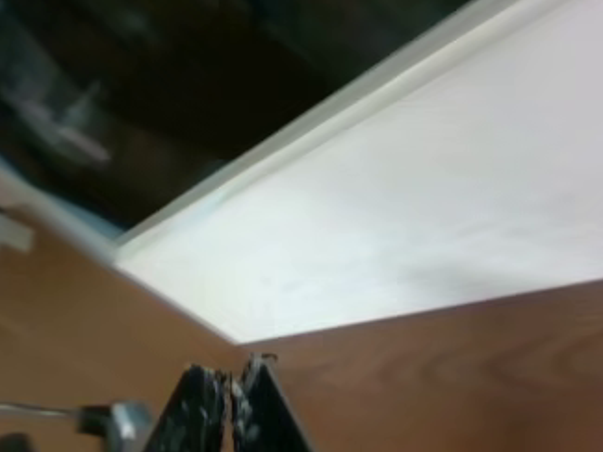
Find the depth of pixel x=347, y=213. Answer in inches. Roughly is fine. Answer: around 34 in
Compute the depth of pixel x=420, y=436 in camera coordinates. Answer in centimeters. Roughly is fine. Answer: around 86 cm
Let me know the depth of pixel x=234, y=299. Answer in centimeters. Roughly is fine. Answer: around 123 cm
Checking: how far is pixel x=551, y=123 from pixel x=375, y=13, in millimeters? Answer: around 1400 mm
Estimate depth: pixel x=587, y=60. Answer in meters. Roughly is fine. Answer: around 0.55 m
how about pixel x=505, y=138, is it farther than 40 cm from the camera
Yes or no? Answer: yes
